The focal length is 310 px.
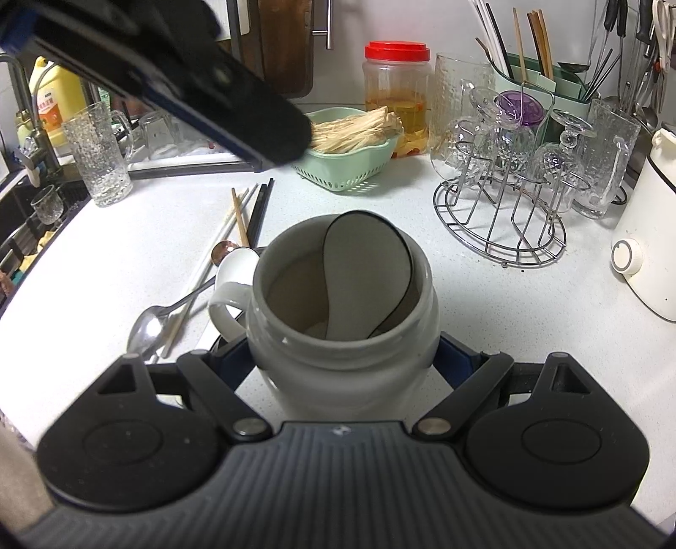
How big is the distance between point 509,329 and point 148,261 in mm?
365

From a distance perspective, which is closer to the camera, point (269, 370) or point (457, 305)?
point (269, 370)

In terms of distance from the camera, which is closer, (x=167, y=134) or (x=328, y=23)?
(x=328, y=23)

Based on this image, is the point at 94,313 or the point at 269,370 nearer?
the point at 269,370

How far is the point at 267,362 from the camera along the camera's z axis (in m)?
0.097

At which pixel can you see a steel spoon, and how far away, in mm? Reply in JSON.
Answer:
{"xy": [148, 325], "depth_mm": 215}

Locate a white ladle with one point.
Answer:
[366,270]

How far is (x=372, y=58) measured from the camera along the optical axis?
14.24 inches

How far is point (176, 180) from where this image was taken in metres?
0.423

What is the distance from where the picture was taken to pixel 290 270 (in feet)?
0.397

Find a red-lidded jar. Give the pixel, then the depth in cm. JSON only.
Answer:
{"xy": [397, 85], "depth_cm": 37.4}

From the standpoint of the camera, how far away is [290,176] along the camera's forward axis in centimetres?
40.6

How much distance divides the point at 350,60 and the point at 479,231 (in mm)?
343

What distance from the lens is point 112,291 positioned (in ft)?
0.883

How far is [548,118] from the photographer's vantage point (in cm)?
26.5

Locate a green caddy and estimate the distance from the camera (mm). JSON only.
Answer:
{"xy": [545, 89], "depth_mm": 304}

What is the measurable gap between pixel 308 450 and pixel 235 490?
0.016 metres

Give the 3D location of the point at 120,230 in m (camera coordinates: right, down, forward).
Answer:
(-0.298, -0.040, 0.343)

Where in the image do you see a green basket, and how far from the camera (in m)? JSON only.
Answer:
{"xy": [355, 165], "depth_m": 0.333}

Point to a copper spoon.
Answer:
[222,251]

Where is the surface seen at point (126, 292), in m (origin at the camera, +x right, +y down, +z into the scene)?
(-0.225, 0.034, 0.268)

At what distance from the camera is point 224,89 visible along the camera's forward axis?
6.1 cm

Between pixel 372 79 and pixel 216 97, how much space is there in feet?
1.277
